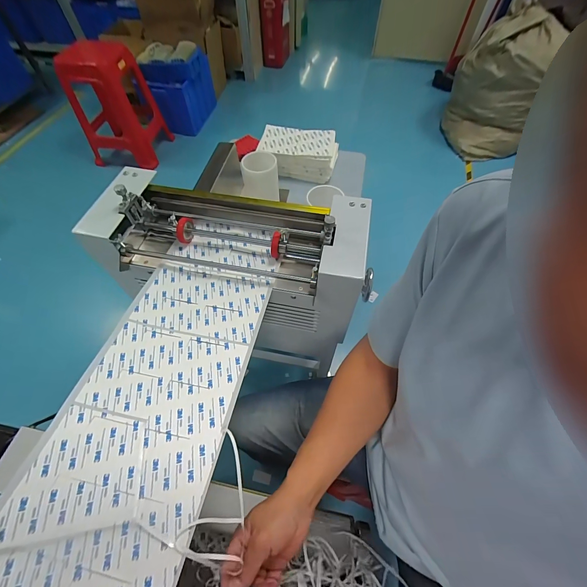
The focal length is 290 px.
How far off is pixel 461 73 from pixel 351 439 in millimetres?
2369

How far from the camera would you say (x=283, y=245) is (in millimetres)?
544

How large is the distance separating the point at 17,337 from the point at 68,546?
179.7 centimetres

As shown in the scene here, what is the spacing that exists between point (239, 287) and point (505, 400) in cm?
40.5

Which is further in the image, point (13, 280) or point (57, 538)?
point (13, 280)

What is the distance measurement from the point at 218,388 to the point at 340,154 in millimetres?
862

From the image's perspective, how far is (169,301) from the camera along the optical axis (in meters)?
0.50

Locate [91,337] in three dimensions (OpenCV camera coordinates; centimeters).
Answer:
(-123.0, 27.0, 179.4)

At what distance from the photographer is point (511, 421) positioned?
20.6 cm

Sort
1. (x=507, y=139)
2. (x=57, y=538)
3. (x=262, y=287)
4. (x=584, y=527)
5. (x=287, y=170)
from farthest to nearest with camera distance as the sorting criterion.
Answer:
(x=507, y=139) → (x=287, y=170) → (x=262, y=287) → (x=57, y=538) → (x=584, y=527)

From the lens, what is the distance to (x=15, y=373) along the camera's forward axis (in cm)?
151.9

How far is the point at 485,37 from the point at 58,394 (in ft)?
10.33

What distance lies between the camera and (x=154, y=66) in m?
1.64

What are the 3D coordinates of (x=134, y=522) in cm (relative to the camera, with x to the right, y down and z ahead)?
(-17.0, 24.5, 31.6)

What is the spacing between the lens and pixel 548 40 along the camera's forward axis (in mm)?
1636

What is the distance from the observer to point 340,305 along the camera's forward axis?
52.8 cm

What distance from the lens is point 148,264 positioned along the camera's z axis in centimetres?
56.4

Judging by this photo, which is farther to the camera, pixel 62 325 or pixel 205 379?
pixel 62 325

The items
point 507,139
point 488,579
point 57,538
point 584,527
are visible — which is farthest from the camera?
point 507,139

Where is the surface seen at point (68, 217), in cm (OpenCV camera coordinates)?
(-136.0, -45.9, 178.3)

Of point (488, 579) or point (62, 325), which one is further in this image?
point (62, 325)

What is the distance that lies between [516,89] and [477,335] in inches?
87.64

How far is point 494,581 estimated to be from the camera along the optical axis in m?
0.26
